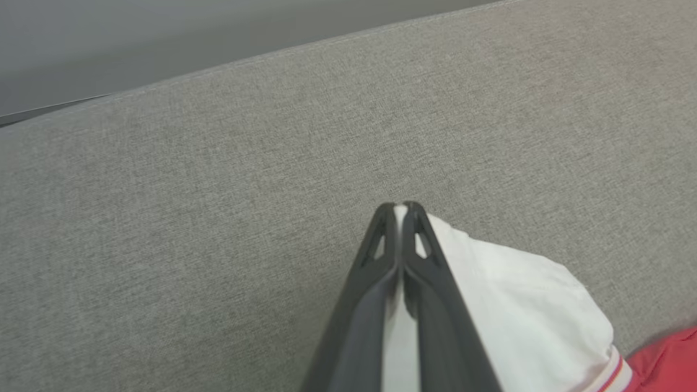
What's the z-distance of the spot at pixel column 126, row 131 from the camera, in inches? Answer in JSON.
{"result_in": 7.5}
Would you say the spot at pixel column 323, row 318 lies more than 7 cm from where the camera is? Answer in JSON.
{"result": true}
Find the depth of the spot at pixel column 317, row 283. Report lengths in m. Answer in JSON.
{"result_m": 0.164}
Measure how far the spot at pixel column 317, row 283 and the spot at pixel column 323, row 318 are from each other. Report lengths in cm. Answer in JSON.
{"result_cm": 1.5}
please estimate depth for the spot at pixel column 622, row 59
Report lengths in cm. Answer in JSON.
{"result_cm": 23.0}
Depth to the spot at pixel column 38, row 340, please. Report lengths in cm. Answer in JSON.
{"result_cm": 15.1}
